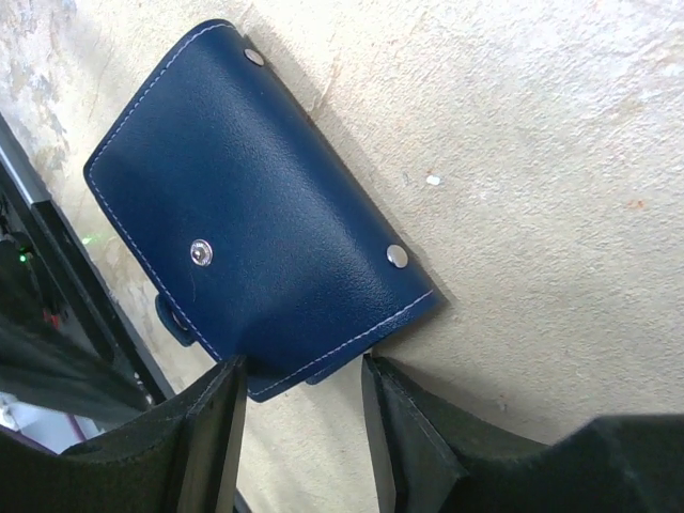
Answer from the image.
the point at (x=191, y=251) camera range: 15 centimetres
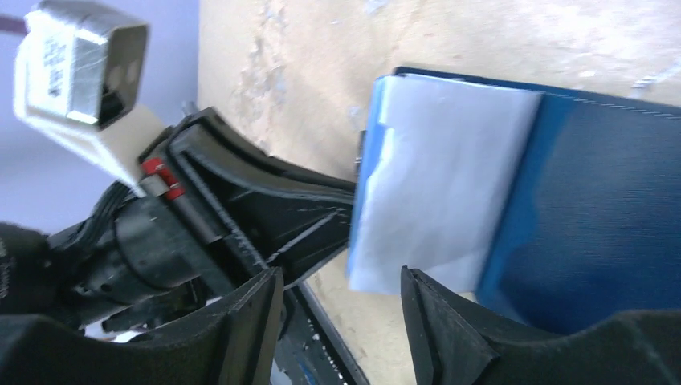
the point at (x=454, y=277) camera range: 17 centimetres
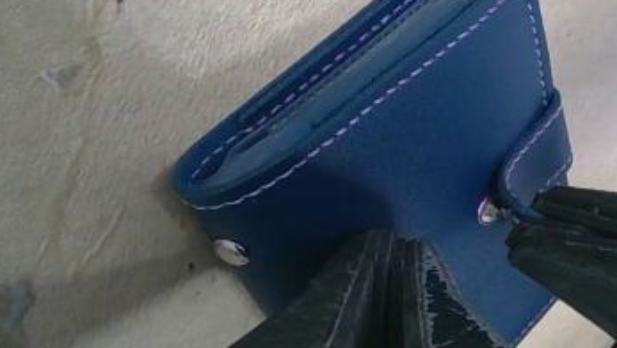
the point at (x=548, y=274) camera range: 16 centimetres
